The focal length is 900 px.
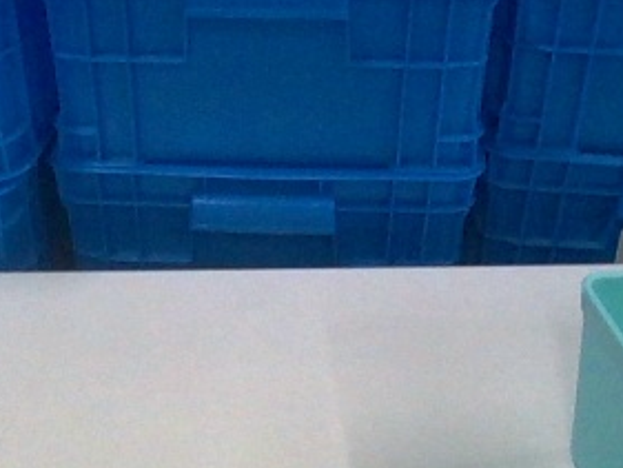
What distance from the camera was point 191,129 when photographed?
24.65 inches

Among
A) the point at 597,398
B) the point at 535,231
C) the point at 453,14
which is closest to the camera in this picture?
the point at 597,398

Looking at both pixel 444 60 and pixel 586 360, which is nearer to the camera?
pixel 586 360

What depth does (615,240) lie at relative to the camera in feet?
2.339

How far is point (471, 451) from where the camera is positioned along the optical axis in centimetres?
46.1

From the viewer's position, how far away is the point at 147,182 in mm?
642

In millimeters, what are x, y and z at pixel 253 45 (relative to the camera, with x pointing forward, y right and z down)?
(594, -38, -124)

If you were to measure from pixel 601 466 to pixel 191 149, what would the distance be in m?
0.353

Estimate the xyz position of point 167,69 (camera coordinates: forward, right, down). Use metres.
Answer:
(0.603, -0.097, -0.110)

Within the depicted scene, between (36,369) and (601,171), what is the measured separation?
1.410ft

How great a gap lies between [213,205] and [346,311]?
13.2cm

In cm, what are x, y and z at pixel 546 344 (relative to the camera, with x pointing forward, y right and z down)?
(54.7, 14.2, 6.8)

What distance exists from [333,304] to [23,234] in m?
0.229

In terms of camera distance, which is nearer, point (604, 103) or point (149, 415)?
point (149, 415)

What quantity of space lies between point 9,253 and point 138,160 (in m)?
0.111

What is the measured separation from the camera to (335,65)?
1.979 feet

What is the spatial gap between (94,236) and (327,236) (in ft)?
0.569

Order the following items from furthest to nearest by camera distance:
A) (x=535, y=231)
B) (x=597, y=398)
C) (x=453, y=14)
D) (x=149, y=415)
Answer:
(x=535, y=231) > (x=453, y=14) > (x=149, y=415) > (x=597, y=398)

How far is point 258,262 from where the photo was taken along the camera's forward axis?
66.9 cm

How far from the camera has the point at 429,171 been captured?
644 millimetres

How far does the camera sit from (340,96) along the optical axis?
2.019 feet

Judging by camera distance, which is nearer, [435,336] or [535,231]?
[435,336]

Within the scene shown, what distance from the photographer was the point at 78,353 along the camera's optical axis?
1.738 feet
